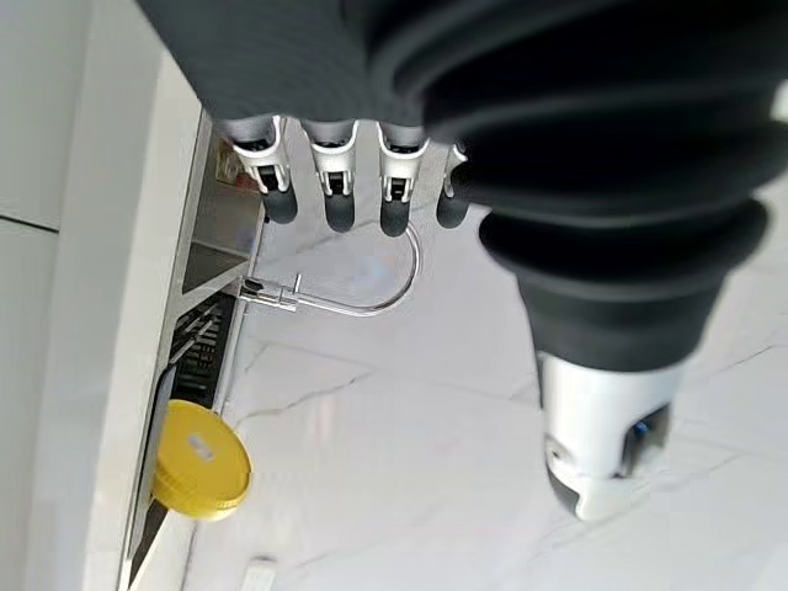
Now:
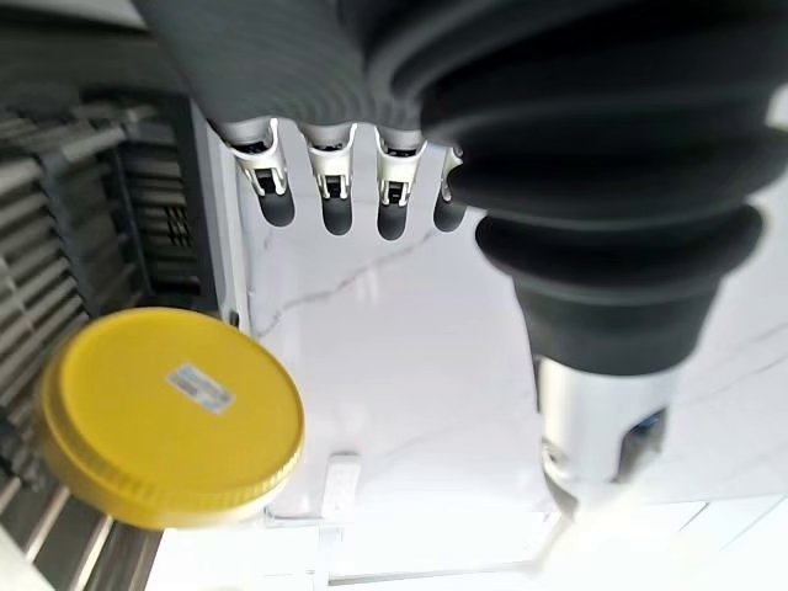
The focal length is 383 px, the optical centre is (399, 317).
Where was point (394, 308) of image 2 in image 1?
[329, 425]
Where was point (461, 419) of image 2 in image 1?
[373, 532]
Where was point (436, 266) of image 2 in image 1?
[363, 398]
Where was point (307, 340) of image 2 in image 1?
[258, 444]
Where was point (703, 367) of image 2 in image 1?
hidden
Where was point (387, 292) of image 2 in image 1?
[325, 412]
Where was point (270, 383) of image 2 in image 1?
[238, 452]
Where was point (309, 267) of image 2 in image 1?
[273, 388]
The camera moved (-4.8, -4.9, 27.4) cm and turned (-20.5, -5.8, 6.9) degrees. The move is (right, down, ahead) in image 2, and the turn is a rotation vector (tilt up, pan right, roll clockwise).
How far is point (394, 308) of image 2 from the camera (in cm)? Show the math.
Same point in image 1: (329, 425)
Lens distortion: small
Without the rotation = (329, 425) rotated by (20.5, 5.8, -6.9) degrees = (375, 290)
Shift in x = 375 − 394 = -19 px
Pixels from centre = 375 − 399 = -24 px
Depth = (focal length × move right − pixels from centre × move ahead) ÷ shift = (383 × (-4.8) − (-24) × 27.4) ÷ (-19) = (-1838.4 − (-657.6)) ÷ (-19) = -1180.8 ÷ (-19) = 62.1 cm
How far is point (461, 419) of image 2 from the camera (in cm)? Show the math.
Same point in image 1: (373, 532)
Lens distortion: small
Without the rotation = (373, 532) rotated by (20.5, 5.8, -6.9) degrees = (428, 376)
Shift in y = 376 − 419 = -43 px
Pixels from centre = 376 − 317 = 59 px
Depth = (focal length × move down − pixels from centre × move ahead) ÷ shift = (383 × (-4.9) − 59 × 27.4) ÷ (-43) = (-1876.7 − 1616.6) ÷ (-43) = -3493.3 ÷ (-43) = 81.2 cm
